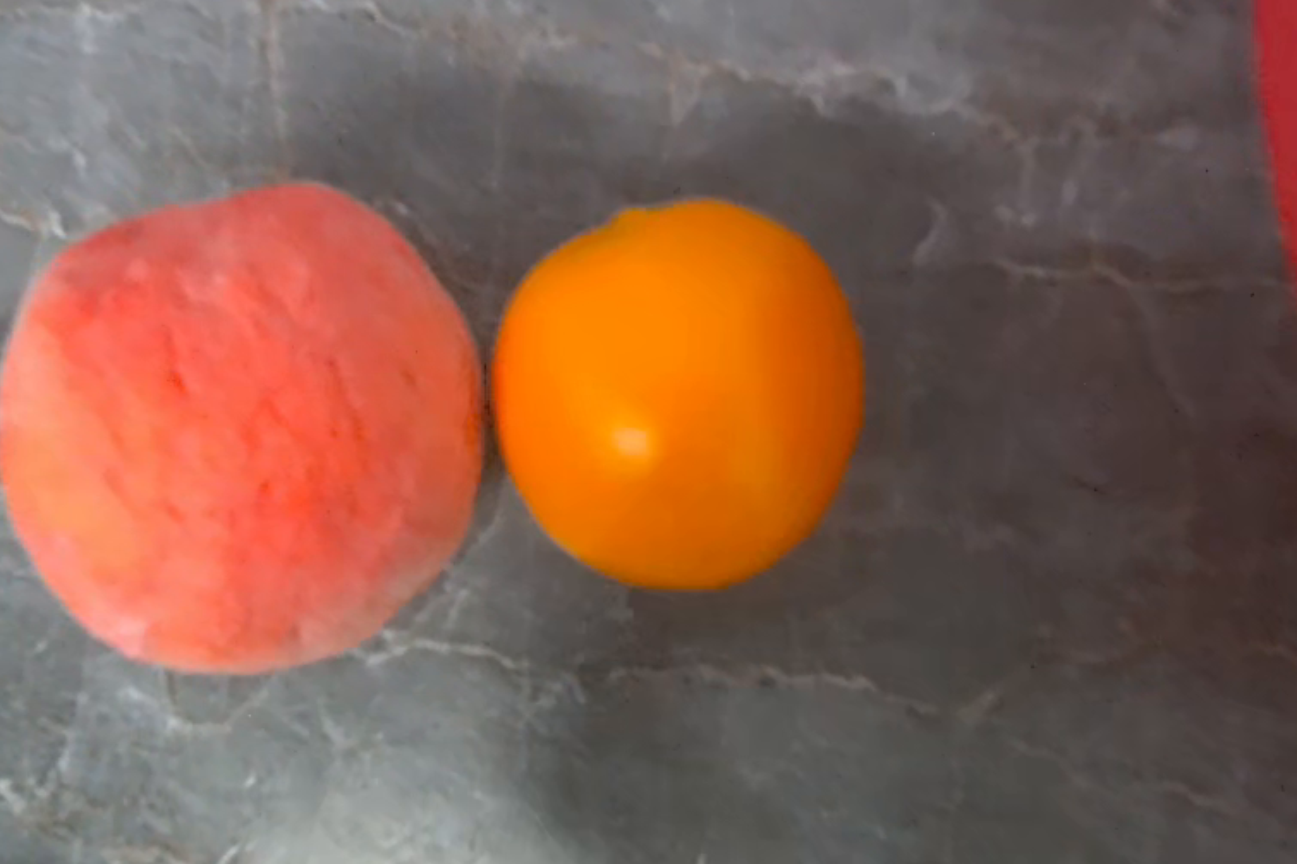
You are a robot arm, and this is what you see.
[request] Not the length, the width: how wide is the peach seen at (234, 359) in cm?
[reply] 3.9cm
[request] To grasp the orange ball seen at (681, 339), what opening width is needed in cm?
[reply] 3.2cm
